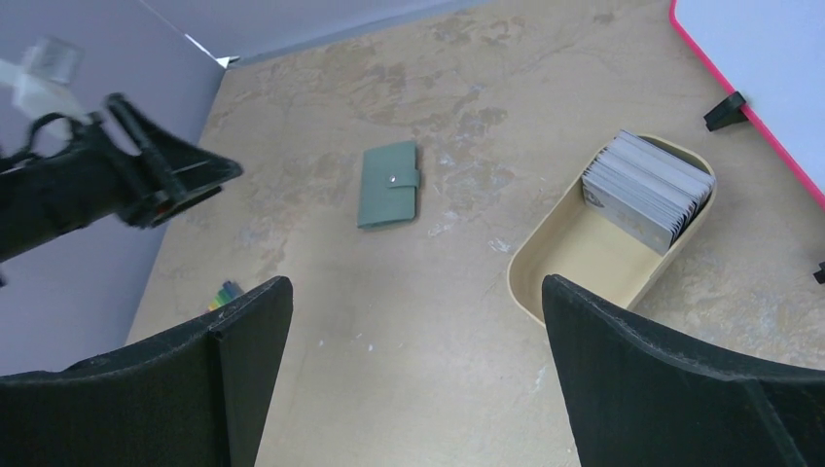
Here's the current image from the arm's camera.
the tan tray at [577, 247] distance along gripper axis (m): 0.16
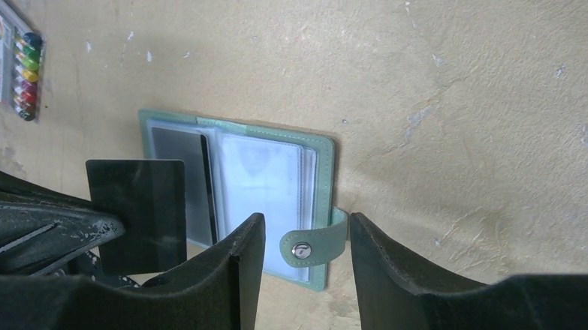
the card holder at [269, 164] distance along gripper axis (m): 0.05
